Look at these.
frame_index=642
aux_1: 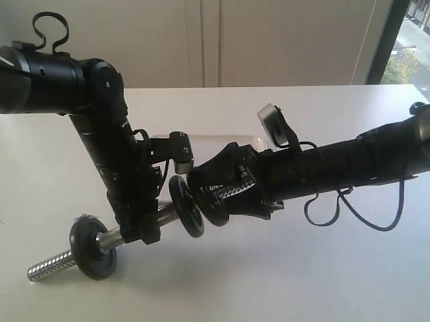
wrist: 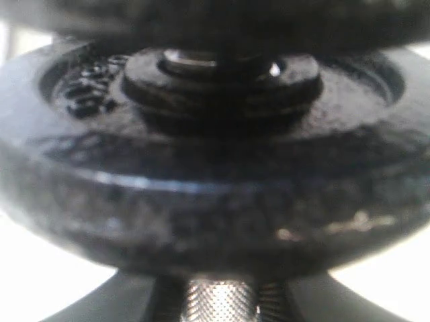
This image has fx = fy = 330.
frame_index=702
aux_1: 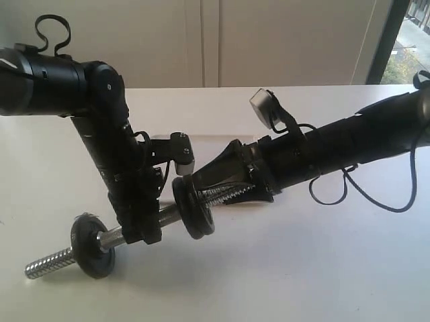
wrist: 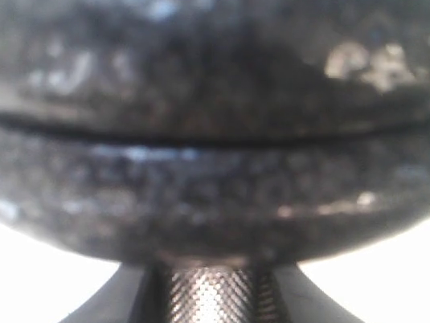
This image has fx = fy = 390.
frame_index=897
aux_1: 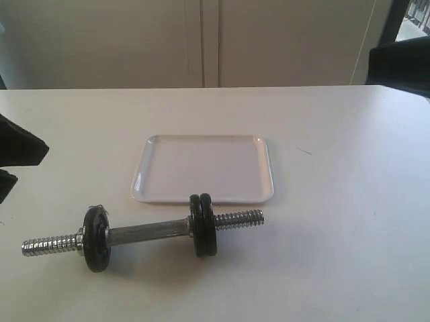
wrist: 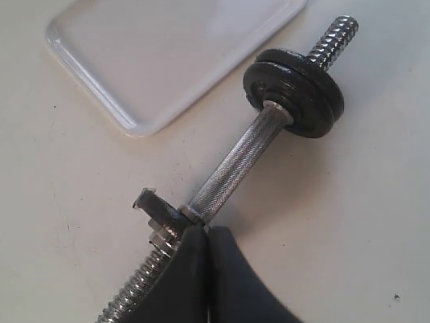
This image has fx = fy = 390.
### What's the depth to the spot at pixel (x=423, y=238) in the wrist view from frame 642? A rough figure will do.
20 centimeters

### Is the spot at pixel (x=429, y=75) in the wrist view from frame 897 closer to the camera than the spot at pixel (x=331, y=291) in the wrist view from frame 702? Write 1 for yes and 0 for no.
0

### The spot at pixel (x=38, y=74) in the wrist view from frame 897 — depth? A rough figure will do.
45 centimeters

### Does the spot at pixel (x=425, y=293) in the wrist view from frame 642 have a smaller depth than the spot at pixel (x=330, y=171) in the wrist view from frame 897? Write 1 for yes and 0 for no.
1

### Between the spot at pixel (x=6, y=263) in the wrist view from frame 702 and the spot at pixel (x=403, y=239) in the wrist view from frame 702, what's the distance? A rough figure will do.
18 centimeters

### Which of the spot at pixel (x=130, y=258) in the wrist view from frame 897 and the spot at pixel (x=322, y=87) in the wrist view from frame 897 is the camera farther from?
the spot at pixel (x=130, y=258) in the wrist view from frame 897

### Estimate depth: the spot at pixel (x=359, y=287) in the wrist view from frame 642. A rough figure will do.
20 centimeters

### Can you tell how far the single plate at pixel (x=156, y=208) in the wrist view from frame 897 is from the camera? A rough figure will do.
30 centimeters

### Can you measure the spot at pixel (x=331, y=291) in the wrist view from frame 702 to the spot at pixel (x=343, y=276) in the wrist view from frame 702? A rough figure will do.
1 centimeter

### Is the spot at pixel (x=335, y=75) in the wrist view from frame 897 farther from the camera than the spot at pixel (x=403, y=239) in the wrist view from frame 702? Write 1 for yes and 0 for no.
1

